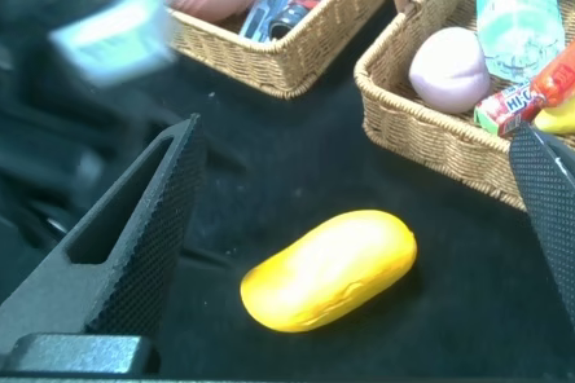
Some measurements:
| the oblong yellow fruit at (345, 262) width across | 5.6 centimeters. |
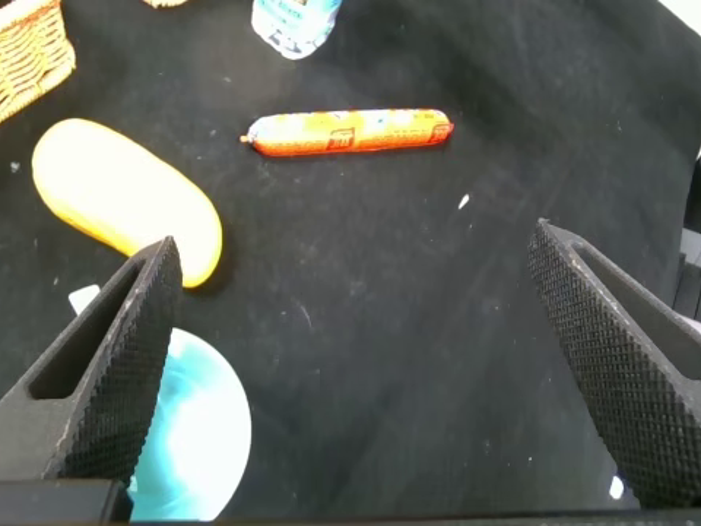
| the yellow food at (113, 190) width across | 5.6 centimeters. |
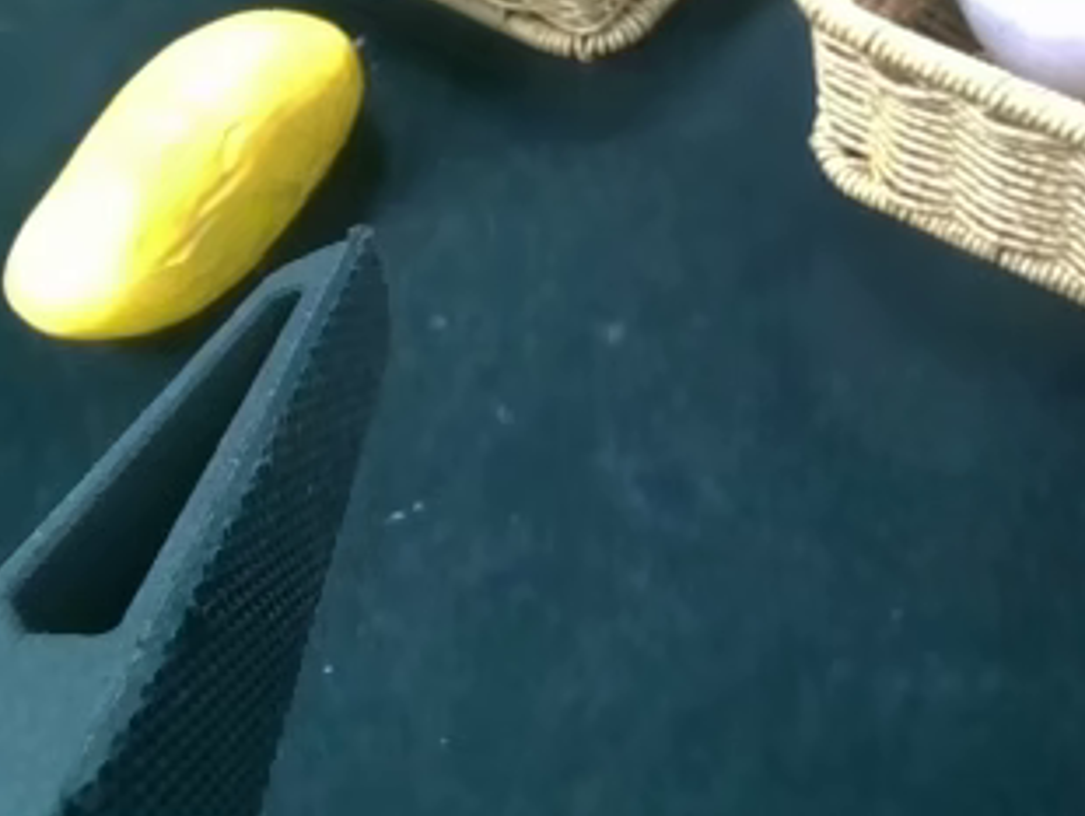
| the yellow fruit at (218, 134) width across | 5.8 centimeters. |
